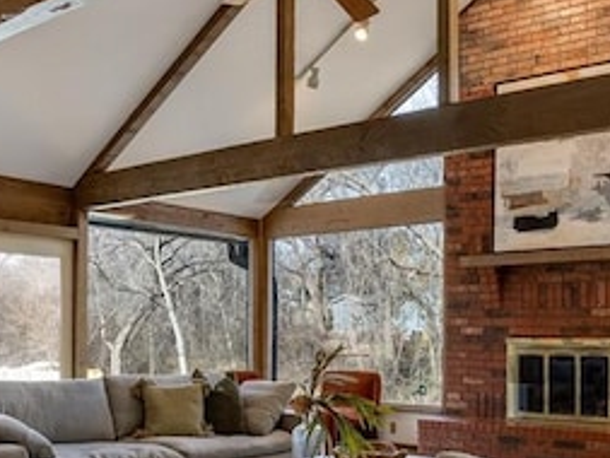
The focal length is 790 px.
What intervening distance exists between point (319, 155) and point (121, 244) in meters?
3.45

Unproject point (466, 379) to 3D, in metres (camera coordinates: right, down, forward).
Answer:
(1.38, 1.28, 6.49)

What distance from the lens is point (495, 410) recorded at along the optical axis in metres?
6.24

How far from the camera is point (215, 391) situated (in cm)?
546

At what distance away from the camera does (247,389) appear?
5.66 meters

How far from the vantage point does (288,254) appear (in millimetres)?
8565

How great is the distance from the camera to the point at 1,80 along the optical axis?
614 cm

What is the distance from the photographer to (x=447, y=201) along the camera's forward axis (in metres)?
6.83

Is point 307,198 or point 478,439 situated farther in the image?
point 307,198

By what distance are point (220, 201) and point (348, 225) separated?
4.30 feet

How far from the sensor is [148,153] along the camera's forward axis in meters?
7.37

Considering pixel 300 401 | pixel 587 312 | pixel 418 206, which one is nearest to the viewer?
pixel 300 401

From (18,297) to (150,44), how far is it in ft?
7.68

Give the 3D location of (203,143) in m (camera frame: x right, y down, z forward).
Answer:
(-0.87, -0.74, 7.54)

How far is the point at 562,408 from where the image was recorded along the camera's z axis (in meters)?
5.84

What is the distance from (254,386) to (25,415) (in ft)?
5.05

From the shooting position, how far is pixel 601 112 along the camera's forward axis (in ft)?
12.5

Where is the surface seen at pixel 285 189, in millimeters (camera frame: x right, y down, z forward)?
(-156, -381, 8372)

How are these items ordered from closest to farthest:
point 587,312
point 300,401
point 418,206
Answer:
point 300,401 < point 587,312 < point 418,206

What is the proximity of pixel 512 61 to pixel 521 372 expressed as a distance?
2601mm

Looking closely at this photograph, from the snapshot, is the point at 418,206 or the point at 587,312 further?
the point at 418,206

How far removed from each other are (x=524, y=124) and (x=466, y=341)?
2875 millimetres

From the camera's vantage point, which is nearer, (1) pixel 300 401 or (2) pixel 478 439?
(1) pixel 300 401
